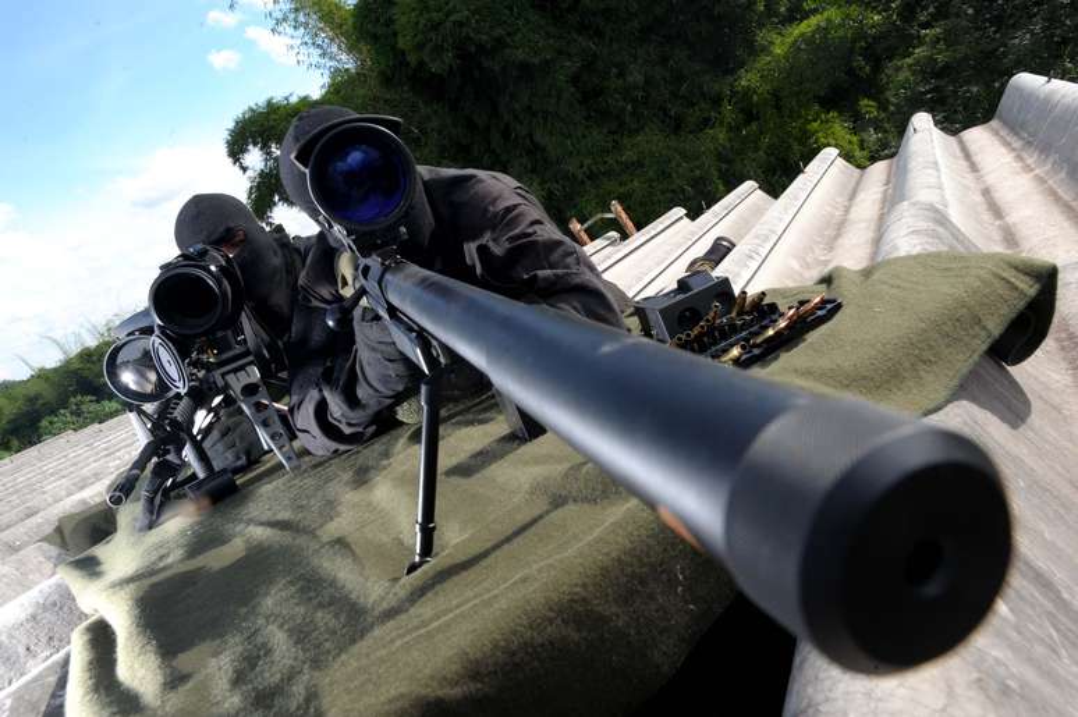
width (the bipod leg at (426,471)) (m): 0.020
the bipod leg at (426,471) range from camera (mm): 1161
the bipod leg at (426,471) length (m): 0.230
